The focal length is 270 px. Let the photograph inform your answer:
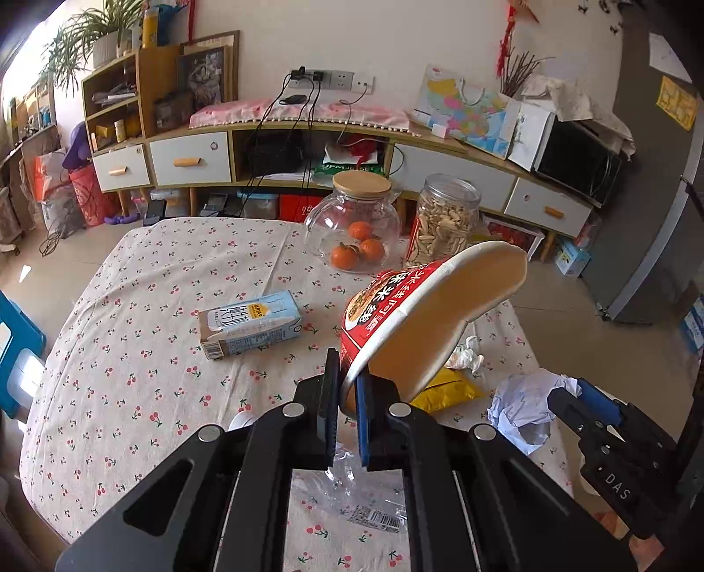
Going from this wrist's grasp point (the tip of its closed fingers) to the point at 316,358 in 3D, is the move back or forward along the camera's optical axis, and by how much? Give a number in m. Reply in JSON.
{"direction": "forward", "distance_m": 0.175}

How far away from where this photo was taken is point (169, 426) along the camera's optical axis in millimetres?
216

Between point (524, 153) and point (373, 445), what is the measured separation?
110.3 cm

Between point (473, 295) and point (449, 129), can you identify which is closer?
point (473, 295)

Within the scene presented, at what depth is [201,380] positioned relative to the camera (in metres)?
0.261

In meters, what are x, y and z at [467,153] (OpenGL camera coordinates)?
(0.414, 0.471, -0.778)

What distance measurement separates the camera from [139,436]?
0.647 feet

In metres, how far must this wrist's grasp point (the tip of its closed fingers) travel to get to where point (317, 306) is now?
0.230

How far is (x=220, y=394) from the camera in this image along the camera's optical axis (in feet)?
0.835

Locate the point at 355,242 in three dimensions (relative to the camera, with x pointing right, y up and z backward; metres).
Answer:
(0.012, 0.070, -0.386)

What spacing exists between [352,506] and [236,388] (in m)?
0.170

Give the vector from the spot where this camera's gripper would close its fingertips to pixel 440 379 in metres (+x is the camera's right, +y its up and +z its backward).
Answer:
(0.101, -0.060, -0.137)

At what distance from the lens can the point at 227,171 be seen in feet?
2.766

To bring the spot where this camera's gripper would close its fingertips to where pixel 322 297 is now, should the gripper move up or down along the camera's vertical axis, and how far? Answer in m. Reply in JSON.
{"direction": "up", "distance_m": 0.026}

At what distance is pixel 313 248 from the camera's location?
41.0cm

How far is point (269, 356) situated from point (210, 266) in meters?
0.184

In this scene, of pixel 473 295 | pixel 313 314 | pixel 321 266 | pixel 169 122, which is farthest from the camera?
pixel 169 122

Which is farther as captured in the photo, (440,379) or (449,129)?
(449,129)

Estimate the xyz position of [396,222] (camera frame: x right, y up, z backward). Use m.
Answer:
(0.075, 0.103, -0.397)

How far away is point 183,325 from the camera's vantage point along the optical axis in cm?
30.7

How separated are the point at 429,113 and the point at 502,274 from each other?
102.1 cm

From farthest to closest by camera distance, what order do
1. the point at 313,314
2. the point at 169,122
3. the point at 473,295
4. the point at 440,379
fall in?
the point at 169,122 > the point at 313,314 > the point at 440,379 > the point at 473,295

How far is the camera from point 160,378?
0.251 metres

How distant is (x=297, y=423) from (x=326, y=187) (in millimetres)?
887

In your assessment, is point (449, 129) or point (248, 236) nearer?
point (248, 236)

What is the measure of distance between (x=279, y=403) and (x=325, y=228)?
0.242 m

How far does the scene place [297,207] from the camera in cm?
96.7
